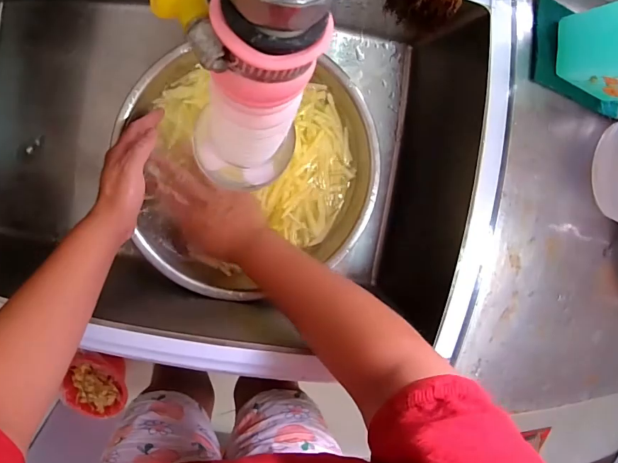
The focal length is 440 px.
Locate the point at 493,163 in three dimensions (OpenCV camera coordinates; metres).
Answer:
(0.189, -0.061, 0.409)

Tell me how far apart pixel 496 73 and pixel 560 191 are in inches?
6.14

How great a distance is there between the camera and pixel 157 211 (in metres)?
0.489

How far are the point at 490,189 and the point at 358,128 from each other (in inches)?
6.72

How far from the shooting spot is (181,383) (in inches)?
29.56

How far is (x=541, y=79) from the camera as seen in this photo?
39.6 centimetres

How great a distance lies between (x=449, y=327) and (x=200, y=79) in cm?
39.0

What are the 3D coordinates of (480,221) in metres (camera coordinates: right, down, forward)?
(0.175, -0.006, 0.418)

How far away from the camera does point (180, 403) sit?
62.5 centimetres

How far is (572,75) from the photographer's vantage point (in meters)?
0.391

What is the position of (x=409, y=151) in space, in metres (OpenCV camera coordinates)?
(0.132, -0.098, 0.542)

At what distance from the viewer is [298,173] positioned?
0.513 metres

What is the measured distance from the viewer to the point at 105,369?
106.2cm

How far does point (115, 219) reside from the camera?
0.364 meters

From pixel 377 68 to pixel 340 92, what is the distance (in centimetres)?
9.6

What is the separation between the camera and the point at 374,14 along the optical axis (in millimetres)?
470

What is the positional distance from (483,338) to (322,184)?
0.262 m
